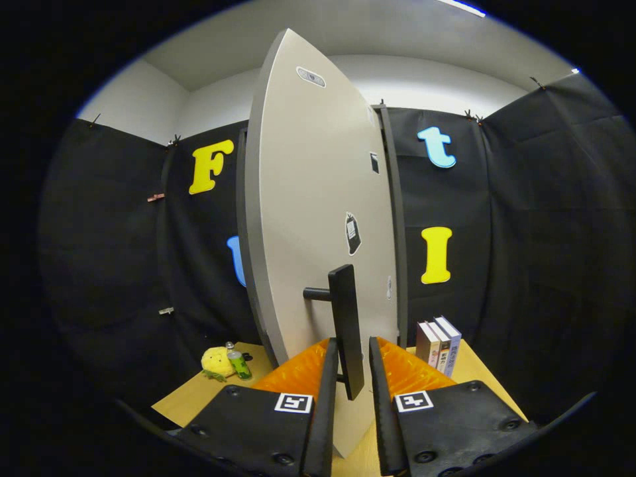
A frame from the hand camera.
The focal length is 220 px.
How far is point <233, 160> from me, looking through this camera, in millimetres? ~918 millimetres
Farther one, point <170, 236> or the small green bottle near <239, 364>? Point <170, 236>
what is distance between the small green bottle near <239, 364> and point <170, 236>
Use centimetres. ~77.4 centimetres
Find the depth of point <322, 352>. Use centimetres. ~11.4 centimetres
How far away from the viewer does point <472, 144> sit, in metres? ~0.812 metres
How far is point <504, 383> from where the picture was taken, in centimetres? ~55.1 centimetres
